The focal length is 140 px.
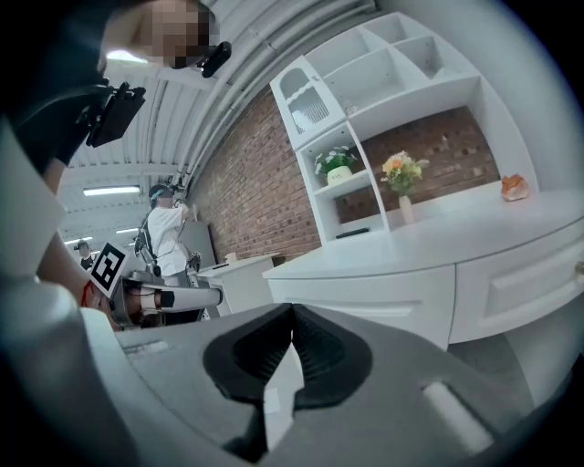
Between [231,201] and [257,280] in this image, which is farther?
[231,201]

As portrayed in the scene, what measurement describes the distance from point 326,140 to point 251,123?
1224mm

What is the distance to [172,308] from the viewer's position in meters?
0.131

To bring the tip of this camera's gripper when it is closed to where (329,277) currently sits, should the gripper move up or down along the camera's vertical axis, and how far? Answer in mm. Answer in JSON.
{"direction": "down", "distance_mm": 26}

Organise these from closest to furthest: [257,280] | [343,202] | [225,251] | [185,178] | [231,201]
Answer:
[343,202] < [257,280] < [231,201] < [225,251] < [185,178]

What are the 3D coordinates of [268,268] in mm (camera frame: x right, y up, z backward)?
(-190, -276, -1095)

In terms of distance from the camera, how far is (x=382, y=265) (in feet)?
0.603

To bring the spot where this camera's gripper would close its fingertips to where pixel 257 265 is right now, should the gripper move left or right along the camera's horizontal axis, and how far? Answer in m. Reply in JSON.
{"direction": "left", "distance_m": 0.253}

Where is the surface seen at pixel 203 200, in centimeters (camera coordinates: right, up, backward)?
(-161.7, 63.5, -224.6)

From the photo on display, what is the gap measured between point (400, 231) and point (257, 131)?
151.8 cm

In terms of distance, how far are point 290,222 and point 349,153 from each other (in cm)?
68.5

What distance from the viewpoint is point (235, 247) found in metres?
1.715

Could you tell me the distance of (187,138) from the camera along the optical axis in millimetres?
1701

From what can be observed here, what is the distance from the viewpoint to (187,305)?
140 mm

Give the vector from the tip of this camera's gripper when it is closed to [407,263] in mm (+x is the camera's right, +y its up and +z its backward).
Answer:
(170, 13, -54)

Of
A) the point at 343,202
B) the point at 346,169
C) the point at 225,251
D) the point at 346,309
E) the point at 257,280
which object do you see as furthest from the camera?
the point at 225,251

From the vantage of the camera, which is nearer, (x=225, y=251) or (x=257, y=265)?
(x=257, y=265)

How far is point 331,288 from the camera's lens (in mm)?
238

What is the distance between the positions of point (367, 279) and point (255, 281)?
0.907 meters

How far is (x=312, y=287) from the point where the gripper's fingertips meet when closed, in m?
0.174

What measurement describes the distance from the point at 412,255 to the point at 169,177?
12.761 ft

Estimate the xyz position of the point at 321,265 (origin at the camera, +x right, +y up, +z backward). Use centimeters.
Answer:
(6.3, -6.7, -28.7)

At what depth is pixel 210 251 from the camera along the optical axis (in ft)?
6.741

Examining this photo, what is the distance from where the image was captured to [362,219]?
2.325 feet

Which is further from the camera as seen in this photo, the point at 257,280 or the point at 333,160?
the point at 257,280

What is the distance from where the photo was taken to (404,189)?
0.463 metres

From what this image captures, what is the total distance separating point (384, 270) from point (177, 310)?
29.3cm
